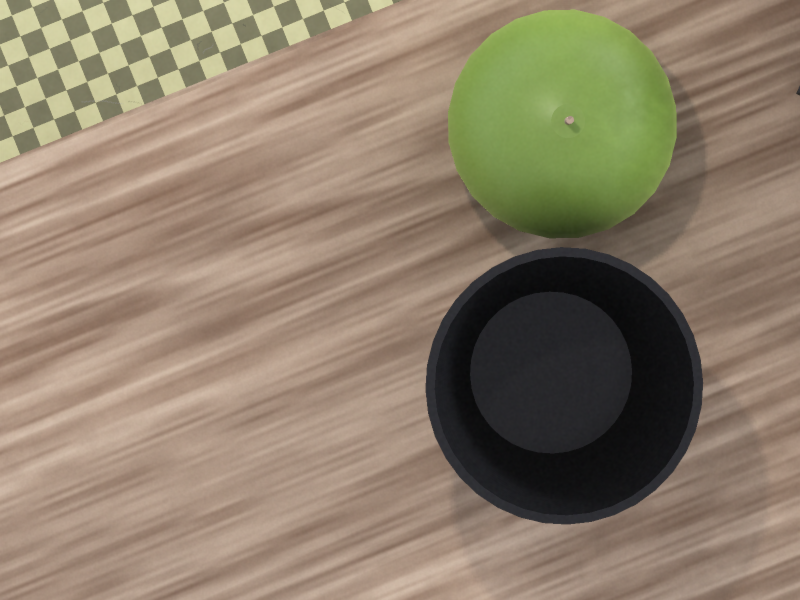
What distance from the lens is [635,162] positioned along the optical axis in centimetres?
91.3

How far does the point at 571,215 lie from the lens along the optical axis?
0.92 m

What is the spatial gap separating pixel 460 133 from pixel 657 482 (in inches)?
5.23

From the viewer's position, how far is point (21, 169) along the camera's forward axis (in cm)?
97.6

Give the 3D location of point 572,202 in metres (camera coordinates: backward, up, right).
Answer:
(-0.914, 0.032, 0.057)

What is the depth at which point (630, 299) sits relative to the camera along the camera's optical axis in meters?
0.93

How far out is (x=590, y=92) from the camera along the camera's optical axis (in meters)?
0.91

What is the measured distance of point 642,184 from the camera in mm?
921

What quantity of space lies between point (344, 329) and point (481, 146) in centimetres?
9.9

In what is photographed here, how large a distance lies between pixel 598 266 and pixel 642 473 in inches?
2.74

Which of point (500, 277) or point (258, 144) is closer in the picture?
point (500, 277)

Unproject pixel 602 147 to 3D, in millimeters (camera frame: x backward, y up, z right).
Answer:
(-906, 50, 66)

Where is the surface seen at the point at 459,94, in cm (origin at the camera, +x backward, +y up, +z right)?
(-92.6, 6.8, 2.0)

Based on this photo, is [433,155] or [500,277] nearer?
[500,277]

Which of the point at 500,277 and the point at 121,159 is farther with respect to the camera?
the point at 121,159

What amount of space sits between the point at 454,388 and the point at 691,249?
105 millimetres

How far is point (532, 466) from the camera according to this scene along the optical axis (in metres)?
0.95

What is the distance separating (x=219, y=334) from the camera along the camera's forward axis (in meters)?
0.98

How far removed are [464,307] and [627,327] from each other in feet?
0.27

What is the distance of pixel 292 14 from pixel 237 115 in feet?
2.21

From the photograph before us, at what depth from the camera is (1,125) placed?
5.385ft
